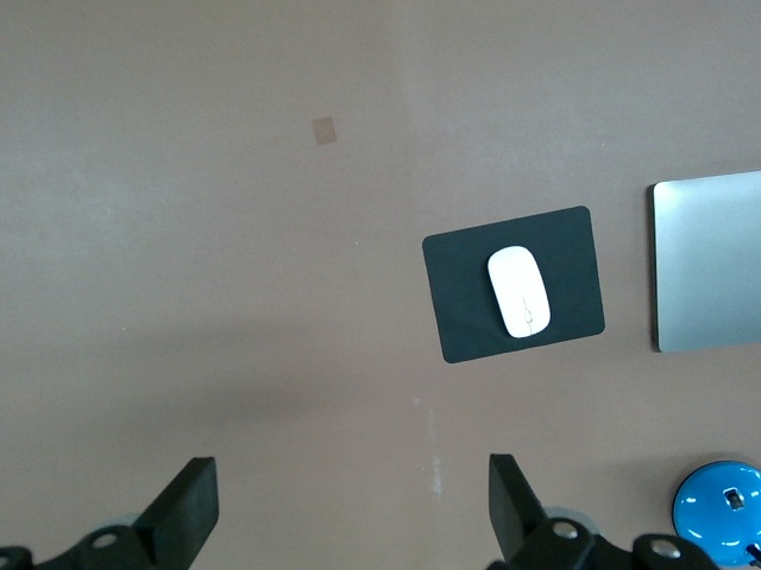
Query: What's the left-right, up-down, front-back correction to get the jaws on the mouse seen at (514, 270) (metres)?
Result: right: 0.166, up: 0.052 and forward: 0.397
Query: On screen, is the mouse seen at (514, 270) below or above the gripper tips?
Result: above
